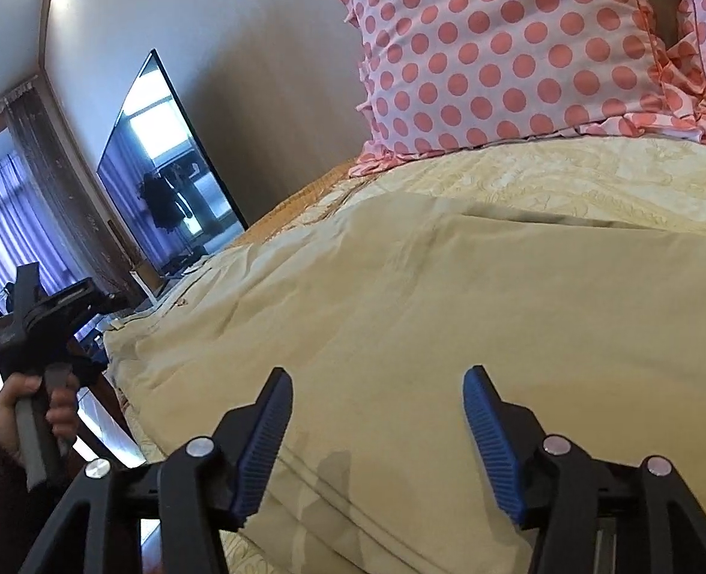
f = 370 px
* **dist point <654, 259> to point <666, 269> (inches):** 0.4
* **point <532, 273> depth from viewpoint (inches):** 7.1
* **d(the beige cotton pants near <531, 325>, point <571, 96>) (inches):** 12.0
